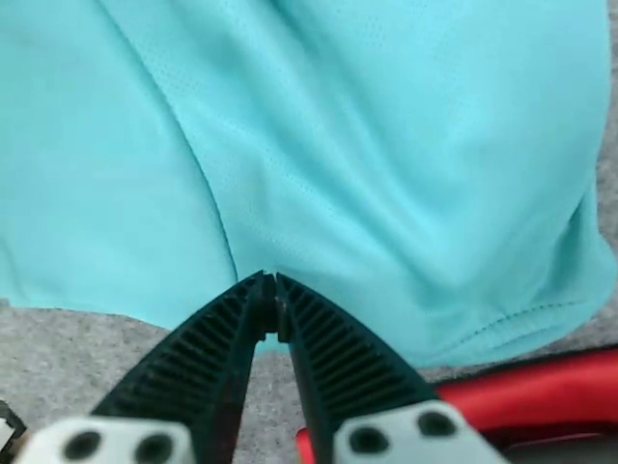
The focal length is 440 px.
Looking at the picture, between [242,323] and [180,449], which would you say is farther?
[242,323]

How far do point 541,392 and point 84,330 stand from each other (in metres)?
0.181

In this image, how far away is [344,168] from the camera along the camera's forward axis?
4.99 inches

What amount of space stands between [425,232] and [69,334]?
149mm

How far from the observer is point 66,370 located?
0.194 metres

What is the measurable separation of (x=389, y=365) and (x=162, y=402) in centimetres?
4.6

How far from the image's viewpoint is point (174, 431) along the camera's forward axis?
7.6 cm

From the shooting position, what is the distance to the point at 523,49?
0.109 meters

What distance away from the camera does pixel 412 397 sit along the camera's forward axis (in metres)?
0.085

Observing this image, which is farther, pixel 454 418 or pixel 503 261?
pixel 503 261

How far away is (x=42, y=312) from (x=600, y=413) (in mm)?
223

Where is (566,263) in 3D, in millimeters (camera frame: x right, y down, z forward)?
(82, 11, 137)

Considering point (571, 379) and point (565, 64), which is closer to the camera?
point (565, 64)

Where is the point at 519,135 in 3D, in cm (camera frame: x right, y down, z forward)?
(5.7, -2.4, 11.7)

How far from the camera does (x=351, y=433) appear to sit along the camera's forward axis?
0.248 feet

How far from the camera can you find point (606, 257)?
0.135 metres

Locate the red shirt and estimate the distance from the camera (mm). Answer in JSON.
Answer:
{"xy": [503, 406], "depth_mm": 171}

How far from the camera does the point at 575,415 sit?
17.0cm
